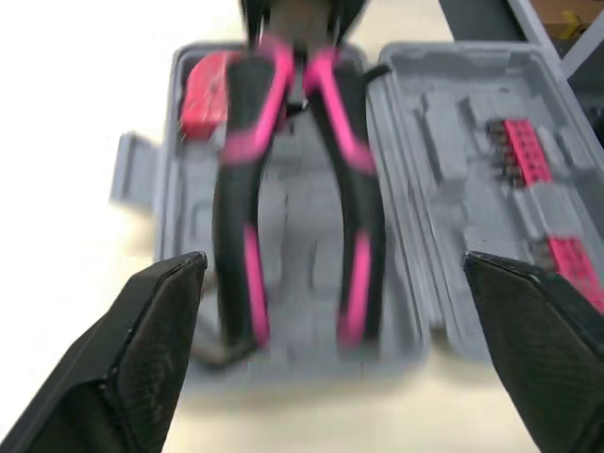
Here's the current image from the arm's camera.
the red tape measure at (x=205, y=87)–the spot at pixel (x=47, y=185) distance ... 10.3 cm
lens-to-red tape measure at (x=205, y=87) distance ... 21.1 cm
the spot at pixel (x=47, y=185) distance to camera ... 20.4 cm
